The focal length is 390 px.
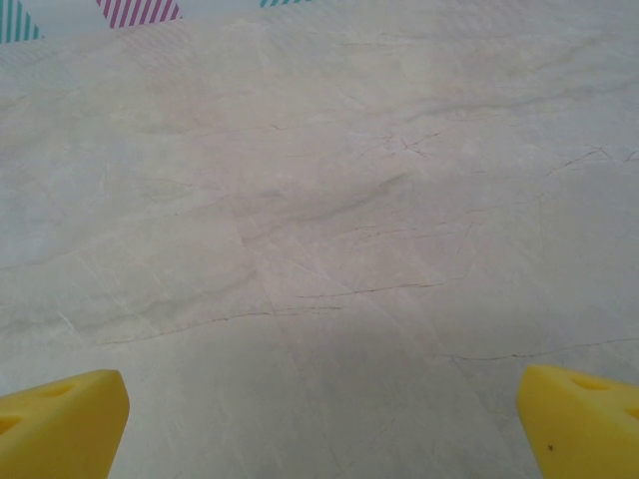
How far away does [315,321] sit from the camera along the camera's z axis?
170 millimetres

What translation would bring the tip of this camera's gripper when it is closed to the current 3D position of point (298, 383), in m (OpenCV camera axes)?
(-0.008, 0.022, 0.063)

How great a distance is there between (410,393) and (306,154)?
149 millimetres

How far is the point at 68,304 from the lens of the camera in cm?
19.8

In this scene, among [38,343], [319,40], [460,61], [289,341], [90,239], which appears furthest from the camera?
[319,40]

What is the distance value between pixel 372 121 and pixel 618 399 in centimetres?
20.5

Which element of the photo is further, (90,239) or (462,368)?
(90,239)

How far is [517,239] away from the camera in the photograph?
0.585ft

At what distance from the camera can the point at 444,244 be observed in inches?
7.21

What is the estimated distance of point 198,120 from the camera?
28.0 centimetres

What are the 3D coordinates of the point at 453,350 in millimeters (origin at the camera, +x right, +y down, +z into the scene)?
(54, 43, 153)

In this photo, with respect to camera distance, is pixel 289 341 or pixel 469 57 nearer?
pixel 289 341

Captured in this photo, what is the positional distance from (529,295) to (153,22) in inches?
17.86

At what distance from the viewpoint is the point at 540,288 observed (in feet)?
0.533

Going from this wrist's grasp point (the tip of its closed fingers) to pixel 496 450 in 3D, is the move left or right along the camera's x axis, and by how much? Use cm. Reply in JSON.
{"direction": "right", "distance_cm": 6.0}

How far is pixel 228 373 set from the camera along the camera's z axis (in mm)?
163

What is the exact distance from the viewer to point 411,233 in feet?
0.624

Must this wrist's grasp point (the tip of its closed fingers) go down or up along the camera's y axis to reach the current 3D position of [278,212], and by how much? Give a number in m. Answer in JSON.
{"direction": "up", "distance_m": 0.051}

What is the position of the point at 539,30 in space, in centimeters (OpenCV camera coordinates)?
(16.1, -15.1, 27.8)

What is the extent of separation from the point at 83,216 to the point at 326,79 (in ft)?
0.615

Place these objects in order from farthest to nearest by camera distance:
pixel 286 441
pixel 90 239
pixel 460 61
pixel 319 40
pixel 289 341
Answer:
pixel 319 40 → pixel 460 61 → pixel 90 239 → pixel 289 341 → pixel 286 441

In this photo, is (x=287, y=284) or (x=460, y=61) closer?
(x=287, y=284)

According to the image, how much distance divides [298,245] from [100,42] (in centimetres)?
35.5

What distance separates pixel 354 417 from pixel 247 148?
6.86 inches

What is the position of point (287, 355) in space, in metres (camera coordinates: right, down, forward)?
(-0.012, 0.048, 0.163)

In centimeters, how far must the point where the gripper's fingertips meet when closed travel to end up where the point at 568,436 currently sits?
5.1

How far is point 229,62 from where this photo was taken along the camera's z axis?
324 mm
